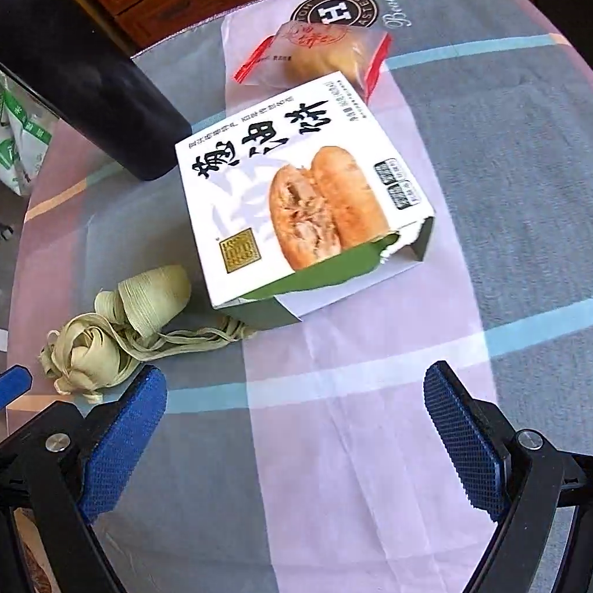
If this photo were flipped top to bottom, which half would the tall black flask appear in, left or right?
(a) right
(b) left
b
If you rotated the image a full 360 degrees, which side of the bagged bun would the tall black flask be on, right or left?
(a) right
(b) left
b
